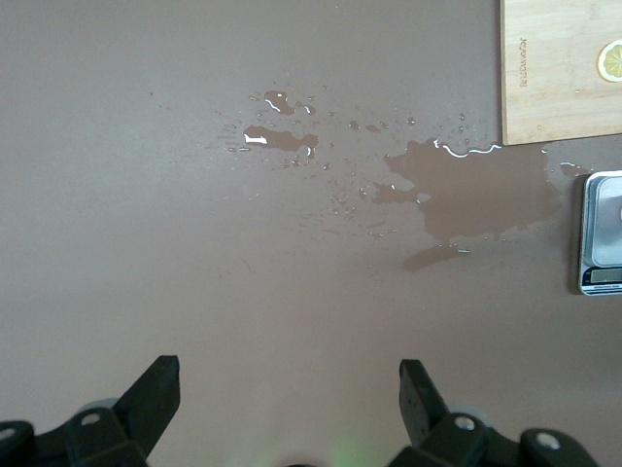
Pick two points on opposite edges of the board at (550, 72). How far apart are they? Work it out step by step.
Real size ≈ 14.2 cm
Opposite edges: (501, 72), (598, 72)
Size in the image = 598 - 501 = 97 px
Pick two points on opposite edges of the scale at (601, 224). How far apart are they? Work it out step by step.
Real size ≈ 20.1 cm
Opposite edges: (600, 172), (600, 294)
Size in the image = 294 - 172 = 122 px
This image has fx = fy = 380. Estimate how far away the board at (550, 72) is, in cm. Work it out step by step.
Distance = focal length · real size / size in the image = 380 · 14.2 / 97 = 55.6 cm
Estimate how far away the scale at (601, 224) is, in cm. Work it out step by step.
Distance = focal length · real size / size in the image = 380 · 20.1 / 122 = 62.6 cm
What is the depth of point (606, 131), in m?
0.58
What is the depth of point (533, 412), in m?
0.68
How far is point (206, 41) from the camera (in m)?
0.57
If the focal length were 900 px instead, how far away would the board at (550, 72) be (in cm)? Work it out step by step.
Distance = focal length · real size / size in the image = 900 · 14.2 / 97 = 131.8 cm
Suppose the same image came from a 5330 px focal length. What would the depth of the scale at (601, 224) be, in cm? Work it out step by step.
Distance = focal length · real size / size in the image = 5330 · 20.1 / 122 = 878.1 cm
